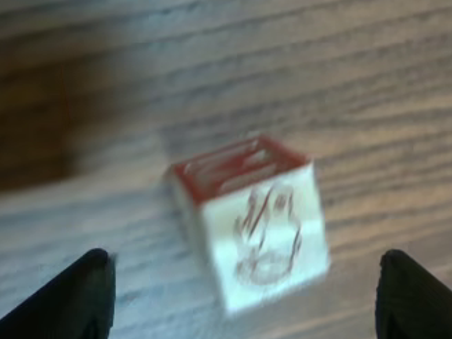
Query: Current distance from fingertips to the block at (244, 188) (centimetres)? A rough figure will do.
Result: 2 cm
